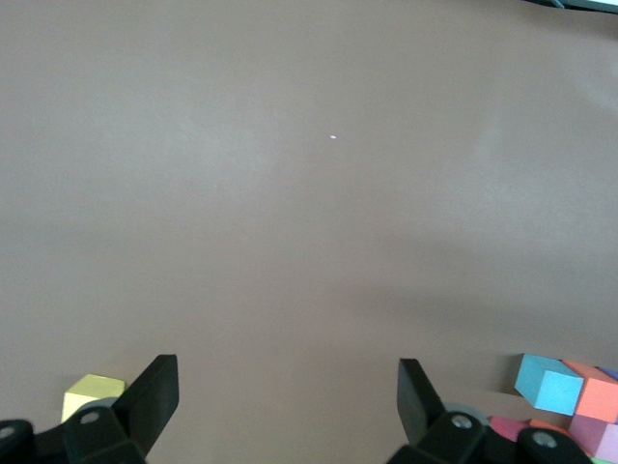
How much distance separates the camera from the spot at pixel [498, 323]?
0.604 m

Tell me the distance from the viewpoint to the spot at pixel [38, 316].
0.618 m

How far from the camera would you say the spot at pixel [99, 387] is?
0.602 m

